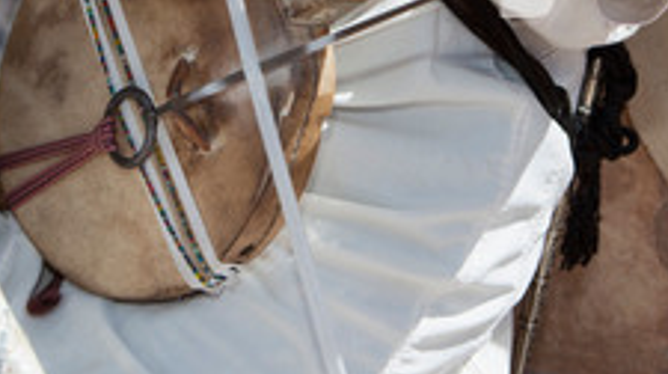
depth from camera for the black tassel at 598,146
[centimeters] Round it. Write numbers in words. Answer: One hundred twenty-six centimetres
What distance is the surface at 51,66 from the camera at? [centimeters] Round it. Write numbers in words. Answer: One hundred fourteen centimetres
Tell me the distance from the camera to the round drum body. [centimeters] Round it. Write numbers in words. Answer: One hundred ten centimetres
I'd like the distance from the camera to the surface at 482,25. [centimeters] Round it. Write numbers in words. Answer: One hundred seventeen centimetres
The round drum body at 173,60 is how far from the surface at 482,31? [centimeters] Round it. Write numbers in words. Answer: Seventeen centimetres
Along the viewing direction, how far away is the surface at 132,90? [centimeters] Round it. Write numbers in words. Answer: One hundred ten centimetres
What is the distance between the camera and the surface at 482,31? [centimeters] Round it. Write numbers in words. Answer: One hundred seventeen centimetres
